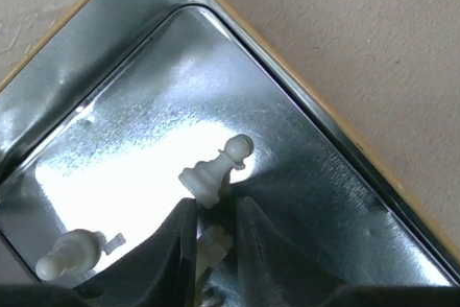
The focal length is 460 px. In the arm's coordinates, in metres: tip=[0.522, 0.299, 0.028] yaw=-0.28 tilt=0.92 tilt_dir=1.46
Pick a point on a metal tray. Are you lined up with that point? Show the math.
Metal tray: at (152, 77)
Where the gripper would land if lowered vertically: (216, 206)
Gap right in the image ≈ -0.023 m
Gap up in the image ≈ 0.043 m
Image right, in the arm's axes = (cos(yaw), sin(yaw)) = (cos(-0.28), sin(-0.28)) = (0.961, -0.276)
Image up, in the arm's axes = (-sin(yaw), cos(yaw)) = (0.276, 0.961)
Move = gap right · image right + gap up · image up = -0.023 · (0.961, -0.276) + 0.043 · (0.276, 0.961) = (-0.010, 0.048) m
New position = tip + move = (0.522, 0.299) + (-0.010, 0.048) = (0.512, 0.347) m
Length of the move = √((-0.010)² + 0.048²) = 0.049 m
Lined up (within 0.02 m)? 0.049 ≥ 0.02, so no
